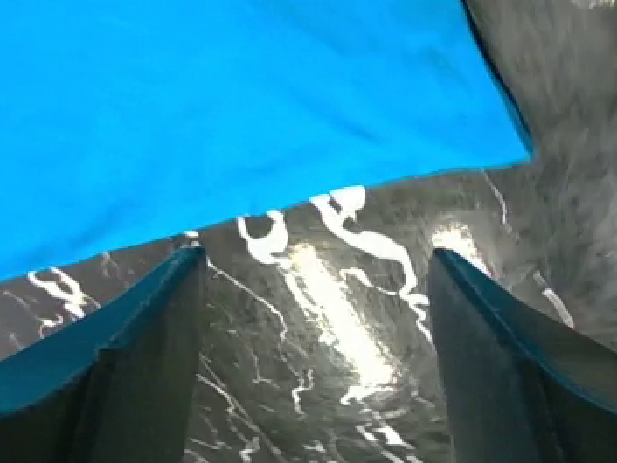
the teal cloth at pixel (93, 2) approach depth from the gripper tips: 10.2 centimetres
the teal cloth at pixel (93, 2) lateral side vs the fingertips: left
